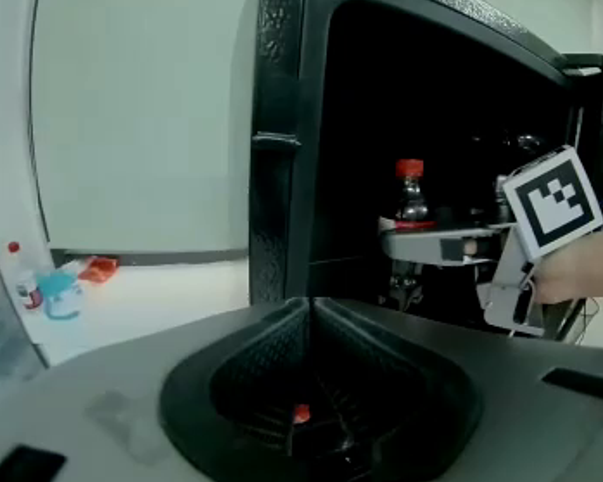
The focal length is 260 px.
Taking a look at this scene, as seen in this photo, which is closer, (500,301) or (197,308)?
(500,301)

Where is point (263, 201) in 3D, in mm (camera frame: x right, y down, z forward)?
(-18, -19, 125)

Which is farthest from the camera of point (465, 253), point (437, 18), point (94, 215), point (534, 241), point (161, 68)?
point (94, 215)

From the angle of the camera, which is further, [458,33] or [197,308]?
[197,308]

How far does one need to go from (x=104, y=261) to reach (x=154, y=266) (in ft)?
0.59

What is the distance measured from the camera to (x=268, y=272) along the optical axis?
149mm

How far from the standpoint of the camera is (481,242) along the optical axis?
21.0cm

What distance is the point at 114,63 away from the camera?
1.624 feet

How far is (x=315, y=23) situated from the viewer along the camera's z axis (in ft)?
0.30

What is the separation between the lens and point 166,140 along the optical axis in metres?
0.65

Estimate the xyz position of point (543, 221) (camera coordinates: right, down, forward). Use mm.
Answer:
(188, -3, 162)

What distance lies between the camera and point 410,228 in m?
0.25

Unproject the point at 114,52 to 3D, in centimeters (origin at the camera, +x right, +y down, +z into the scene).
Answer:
(-50.7, -46.6, 48.0)

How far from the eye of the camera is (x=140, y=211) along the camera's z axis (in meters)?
0.74

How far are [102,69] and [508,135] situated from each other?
88.7cm

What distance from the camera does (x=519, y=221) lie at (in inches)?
6.78

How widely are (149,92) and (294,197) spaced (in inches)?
27.82

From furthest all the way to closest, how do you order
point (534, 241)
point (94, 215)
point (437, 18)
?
point (94, 215) → point (534, 241) → point (437, 18)

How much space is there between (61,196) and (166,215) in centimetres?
34.3

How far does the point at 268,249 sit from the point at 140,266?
92.0 cm

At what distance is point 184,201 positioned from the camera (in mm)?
763

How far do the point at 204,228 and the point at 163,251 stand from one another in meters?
0.17

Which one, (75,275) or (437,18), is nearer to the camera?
(437,18)
